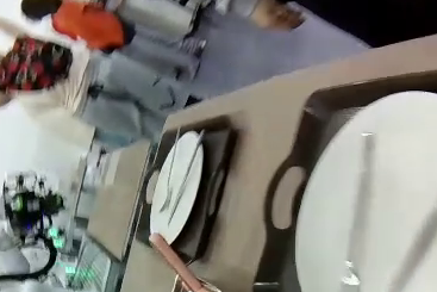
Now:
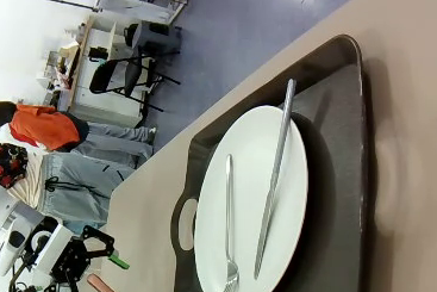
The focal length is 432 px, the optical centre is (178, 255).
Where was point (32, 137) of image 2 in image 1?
[75, 32]
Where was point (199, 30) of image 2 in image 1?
out of view
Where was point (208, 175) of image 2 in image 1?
[332, 150]
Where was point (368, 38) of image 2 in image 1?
out of view
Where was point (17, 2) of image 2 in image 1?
out of view
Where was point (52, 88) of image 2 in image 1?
out of view
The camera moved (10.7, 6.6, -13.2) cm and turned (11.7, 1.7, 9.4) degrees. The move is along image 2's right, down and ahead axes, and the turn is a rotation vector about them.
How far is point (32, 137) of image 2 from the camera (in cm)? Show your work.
In image 1: (75, 32)
Lens distortion: too large to triangulate
Depth by eye ≈ 399.8 cm
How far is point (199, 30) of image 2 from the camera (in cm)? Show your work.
In image 1: out of view, so can't triangulate
Depth by eye ≈ 314.1 cm
